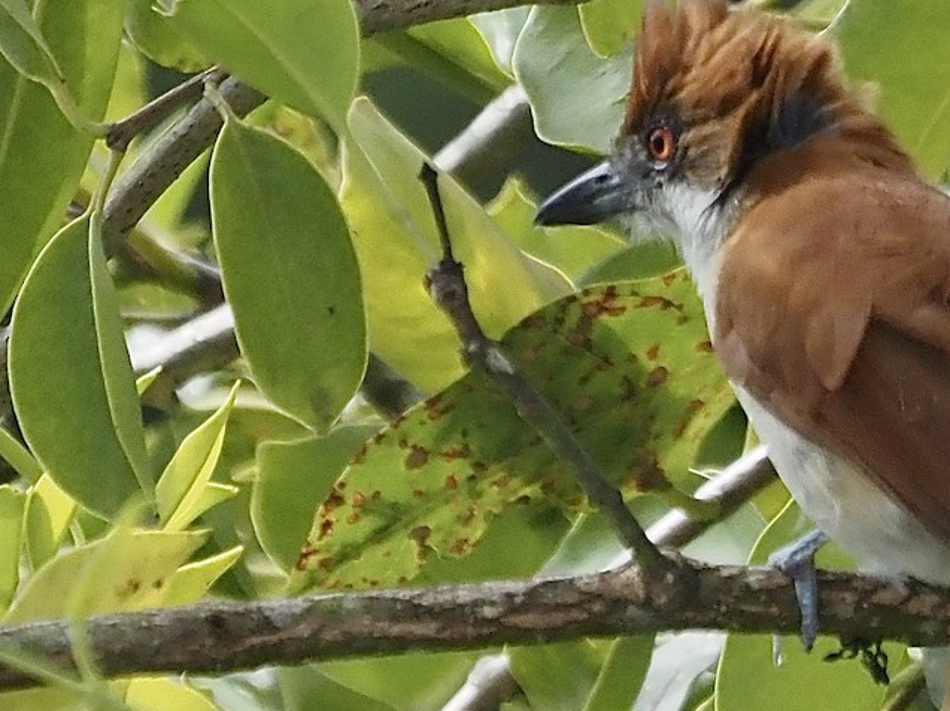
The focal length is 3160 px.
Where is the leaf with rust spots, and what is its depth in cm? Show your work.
Position in the image: (501, 459)
Endpoints: (293, 577), (704, 331)
Apparent span = √((704 − 293)² + (577 − 331)²) = 479 px
Real span ≈ 8.9 cm
Distance from the camera = focal length × real span ÷ apparent span = 3160 × 8.9 ÷ 479 = 58.7 cm
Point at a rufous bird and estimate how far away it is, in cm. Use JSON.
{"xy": [867, 359], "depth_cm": 61.7}
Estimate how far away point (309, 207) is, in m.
0.557
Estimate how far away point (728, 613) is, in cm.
54.0
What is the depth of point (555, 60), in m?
0.652
